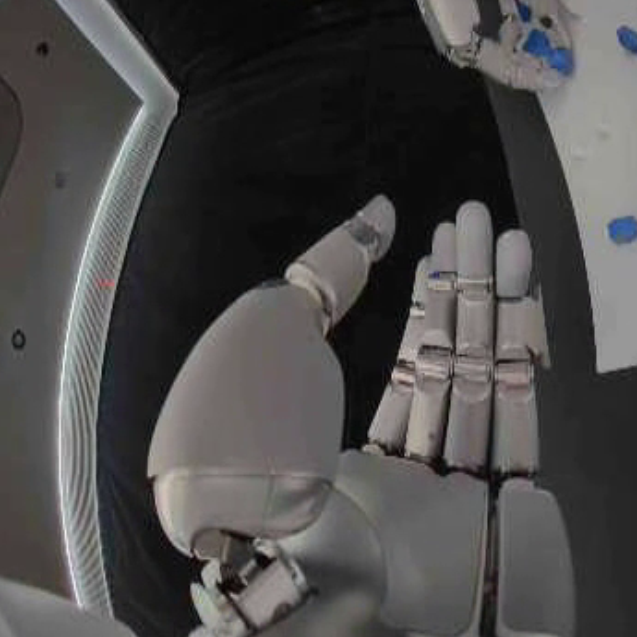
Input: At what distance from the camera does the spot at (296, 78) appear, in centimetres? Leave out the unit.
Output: 105.8
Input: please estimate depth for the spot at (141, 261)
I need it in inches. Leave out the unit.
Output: 41.4
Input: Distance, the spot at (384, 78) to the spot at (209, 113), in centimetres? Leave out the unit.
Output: 101.0
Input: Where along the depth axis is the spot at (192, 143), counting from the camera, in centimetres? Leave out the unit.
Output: 119.5
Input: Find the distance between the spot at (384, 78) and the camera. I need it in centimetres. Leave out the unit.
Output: 86.7
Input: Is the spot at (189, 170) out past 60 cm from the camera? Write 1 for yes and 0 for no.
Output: 1
